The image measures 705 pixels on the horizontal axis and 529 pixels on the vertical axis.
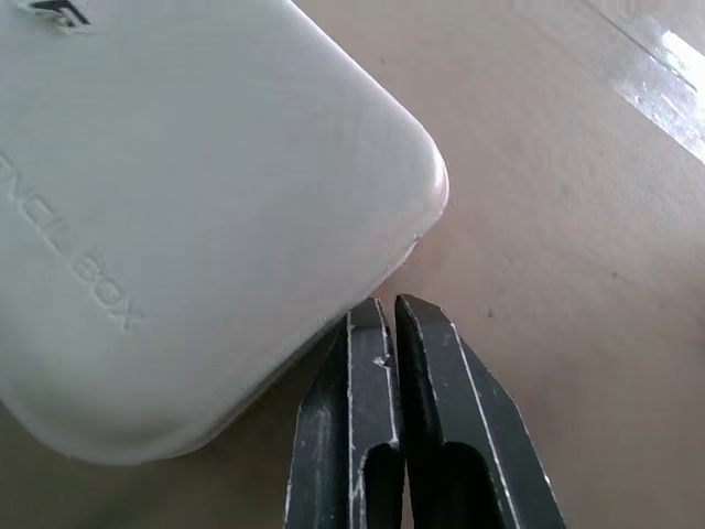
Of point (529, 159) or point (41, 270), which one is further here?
point (529, 159)

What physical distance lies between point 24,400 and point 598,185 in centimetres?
14.8

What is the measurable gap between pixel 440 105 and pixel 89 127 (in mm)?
92

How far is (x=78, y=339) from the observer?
0.253ft

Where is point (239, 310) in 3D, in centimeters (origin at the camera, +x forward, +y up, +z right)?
(8.0, -0.8, -2.0)

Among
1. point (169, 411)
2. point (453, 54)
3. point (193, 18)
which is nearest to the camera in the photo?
point (169, 411)

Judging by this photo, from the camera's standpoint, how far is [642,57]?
0.153 meters

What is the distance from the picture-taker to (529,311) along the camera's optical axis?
107 mm

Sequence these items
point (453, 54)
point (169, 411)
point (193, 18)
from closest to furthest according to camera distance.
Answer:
point (169, 411) → point (193, 18) → point (453, 54)

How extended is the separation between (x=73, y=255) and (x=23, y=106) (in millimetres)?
38

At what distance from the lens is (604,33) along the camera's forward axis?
155mm

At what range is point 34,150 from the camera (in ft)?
0.291

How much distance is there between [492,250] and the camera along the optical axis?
4.41 inches

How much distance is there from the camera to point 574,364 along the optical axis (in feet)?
0.340

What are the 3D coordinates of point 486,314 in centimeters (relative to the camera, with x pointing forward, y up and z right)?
(10.6, -1.2, 3.4)

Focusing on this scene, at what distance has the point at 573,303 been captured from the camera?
4.32 inches

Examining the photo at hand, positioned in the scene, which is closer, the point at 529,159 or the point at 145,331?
the point at 145,331

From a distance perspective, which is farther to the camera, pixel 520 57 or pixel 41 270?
pixel 520 57

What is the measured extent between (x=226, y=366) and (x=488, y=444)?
4.5cm

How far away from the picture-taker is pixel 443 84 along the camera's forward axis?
0.133 metres

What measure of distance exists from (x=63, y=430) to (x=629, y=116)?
17.4cm

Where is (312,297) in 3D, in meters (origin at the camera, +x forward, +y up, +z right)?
(0.083, -0.006, -0.007)
